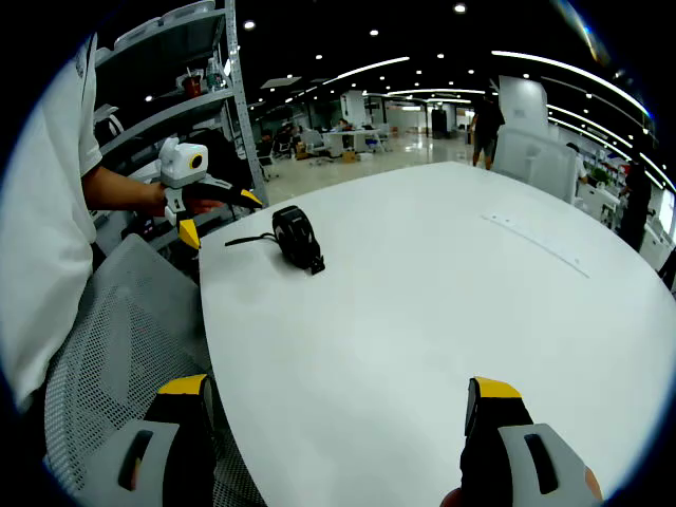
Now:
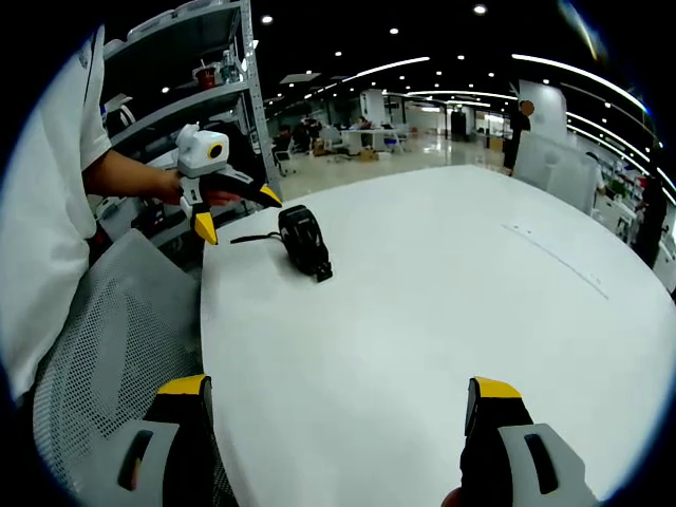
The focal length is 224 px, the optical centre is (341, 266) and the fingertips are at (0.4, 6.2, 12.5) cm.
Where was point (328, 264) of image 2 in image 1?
[321, 257]
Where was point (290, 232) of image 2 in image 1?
[285, 231]
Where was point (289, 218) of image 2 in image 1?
[284, 217]
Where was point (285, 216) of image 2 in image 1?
[279, 215]
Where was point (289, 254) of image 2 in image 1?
[283, 251]
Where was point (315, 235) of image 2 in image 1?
[308, 232]
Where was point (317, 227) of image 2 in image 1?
[309, 225]
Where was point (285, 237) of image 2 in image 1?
[279, 235]
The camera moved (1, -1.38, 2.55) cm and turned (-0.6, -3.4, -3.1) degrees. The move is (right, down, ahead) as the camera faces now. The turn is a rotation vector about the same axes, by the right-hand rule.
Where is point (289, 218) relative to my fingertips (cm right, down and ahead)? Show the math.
Match in image 1: (284, 217)
Lens distortion: too large to triangulate
Estimated depth ≈ 31.3 cm
Right of the camera ≈ -7.4 cm
Down from the camera ≈ -7.1 cm
Offset = (right, down, depth) − fingertips = (-7.4, -7.1, 31.3) − (0.4, 6.2, 12.5) = (-7.8, -13.3, 18.8) cm
If I closed now, would that point be between the fingertips? no
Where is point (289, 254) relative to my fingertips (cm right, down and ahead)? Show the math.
Match in image 1: (283, 251)
Lens distortion: small
With the camera's turn undone = (283, 251) rotated by (0.6, 3.4, 3.1) degrees = (298, 246)
Disparity in x = 298 − 289 = 9 px, too small to triangulate
Estimated depth ≈ 35.7 cm
Right of the camera ≈ -8.3 cm
Down from the camera ≈ -2.1 cm
Offset = (right, down, depth) − fingertips = (-8.3, -2.1, 35.7) − (0.4, 6.2, 12.5) = (-8.7, -8.3, 23.2) cm
If I closed now, would that point be between the fingertips? no
